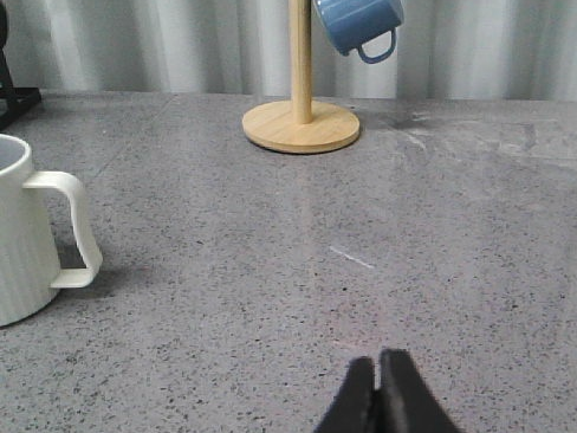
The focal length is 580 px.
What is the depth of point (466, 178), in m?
0.549
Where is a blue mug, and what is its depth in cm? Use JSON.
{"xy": [358, 6], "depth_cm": 52.9}
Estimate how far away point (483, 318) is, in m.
0.371
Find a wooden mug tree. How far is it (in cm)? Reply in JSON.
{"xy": [300, 124], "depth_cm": 61.7}
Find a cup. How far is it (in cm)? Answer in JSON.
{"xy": [32, 277], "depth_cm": 35.0}
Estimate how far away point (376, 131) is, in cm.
64.4
